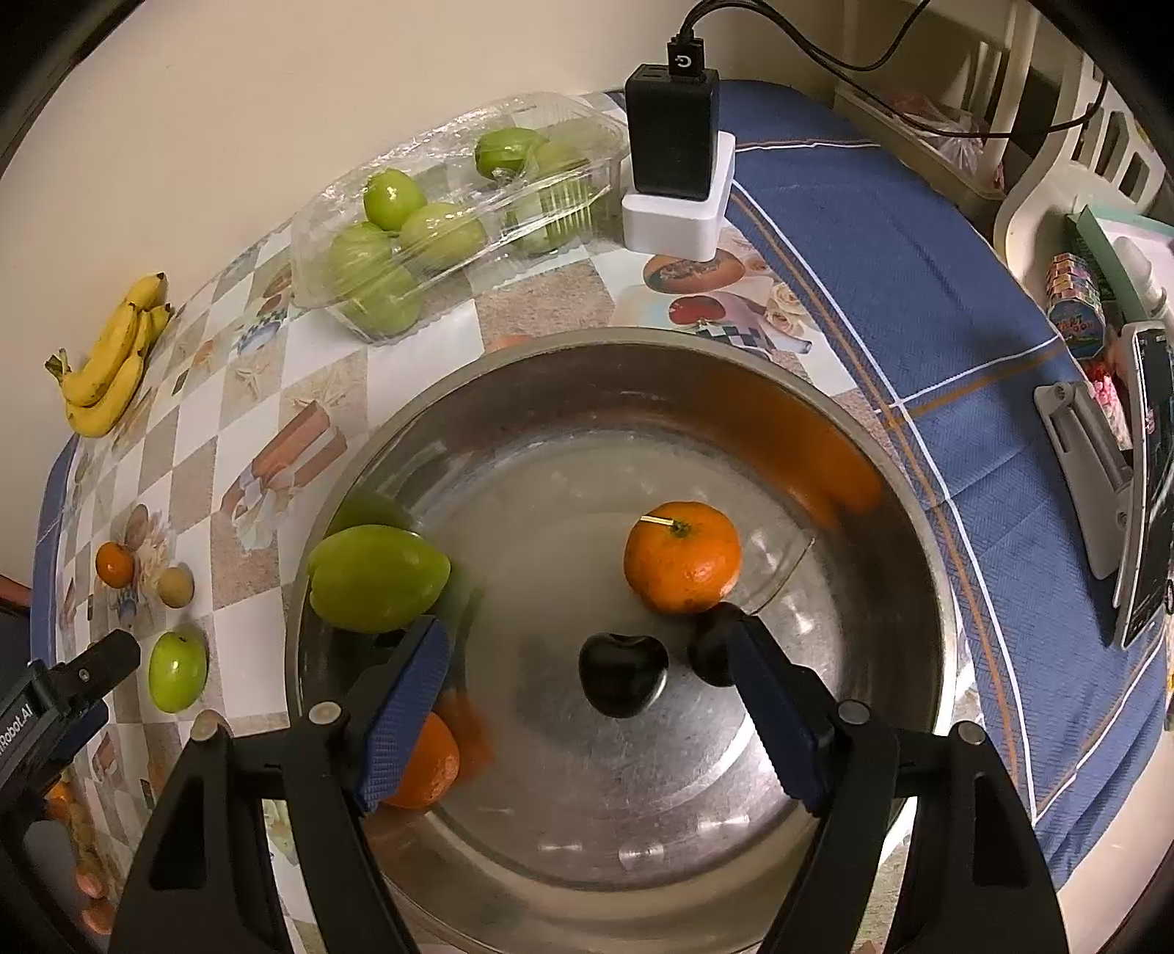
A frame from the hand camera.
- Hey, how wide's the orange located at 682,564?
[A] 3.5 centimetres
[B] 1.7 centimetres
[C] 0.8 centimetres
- A
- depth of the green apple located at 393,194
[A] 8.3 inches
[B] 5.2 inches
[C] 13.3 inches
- A
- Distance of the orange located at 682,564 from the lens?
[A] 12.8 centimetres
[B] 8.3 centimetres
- A
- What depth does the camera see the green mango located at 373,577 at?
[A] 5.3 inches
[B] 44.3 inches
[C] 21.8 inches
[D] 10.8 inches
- A
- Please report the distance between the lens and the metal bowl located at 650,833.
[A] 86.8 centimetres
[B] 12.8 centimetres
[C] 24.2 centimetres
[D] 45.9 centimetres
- B
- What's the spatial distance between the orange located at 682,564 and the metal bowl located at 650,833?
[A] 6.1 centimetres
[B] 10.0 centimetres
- B
